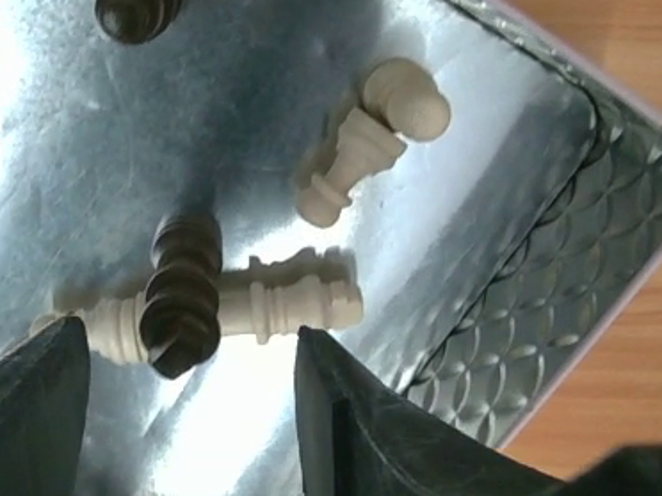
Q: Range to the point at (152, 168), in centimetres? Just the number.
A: 18.4
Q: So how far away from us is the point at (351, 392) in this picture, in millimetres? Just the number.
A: 104
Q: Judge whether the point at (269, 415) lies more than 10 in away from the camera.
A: no
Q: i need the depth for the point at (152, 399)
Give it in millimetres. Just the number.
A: 208
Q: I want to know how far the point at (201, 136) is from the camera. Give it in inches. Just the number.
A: 7.2
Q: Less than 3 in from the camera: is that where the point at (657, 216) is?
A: no
